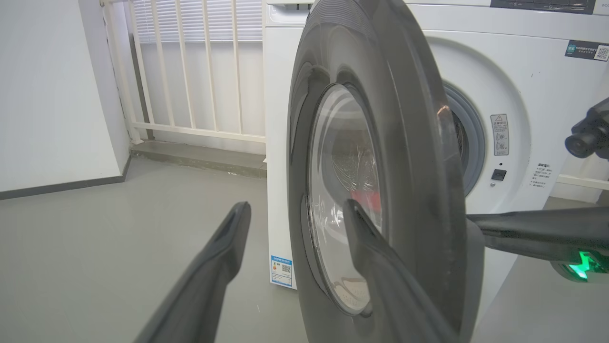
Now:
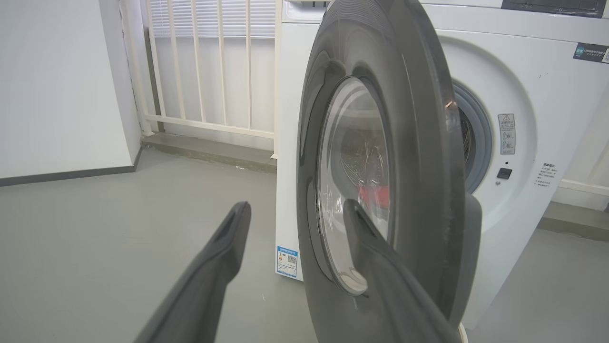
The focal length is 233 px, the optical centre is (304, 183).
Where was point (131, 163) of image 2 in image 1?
[120, 172]
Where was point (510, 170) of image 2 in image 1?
[504, 171]
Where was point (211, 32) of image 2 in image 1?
[198, 37]
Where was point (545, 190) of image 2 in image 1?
[541, 190]
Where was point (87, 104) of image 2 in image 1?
[72, 114]
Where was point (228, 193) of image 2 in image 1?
[220, 200]
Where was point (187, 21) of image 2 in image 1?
[173, 26]
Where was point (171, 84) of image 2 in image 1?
[159, 91]
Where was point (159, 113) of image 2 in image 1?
[147, 121]
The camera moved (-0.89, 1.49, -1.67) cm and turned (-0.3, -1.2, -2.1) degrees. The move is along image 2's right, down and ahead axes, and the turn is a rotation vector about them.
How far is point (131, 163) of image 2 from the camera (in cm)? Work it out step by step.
In image 1: (120, 172)
Lens distortion: small
Without the rotation = (120, 172) rotated by (0.3, 1.2, 2.1) degrees = (128, 164)
Shift in x = 128 − 131 = -3 px, too small to triangulate
Depth by eye ≈ 142.9 cm
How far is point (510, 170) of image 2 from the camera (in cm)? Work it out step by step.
In image 1: (504, 171)
Lens distortion: small
Without the rotation = (504, 171) rotated by (0.3, 1.2, 2.1) degrees = (513, 177)
Shift in y = 177 − 170 = 7 px, too small to triangulate
Depth by eye ≈ 45.4 cm
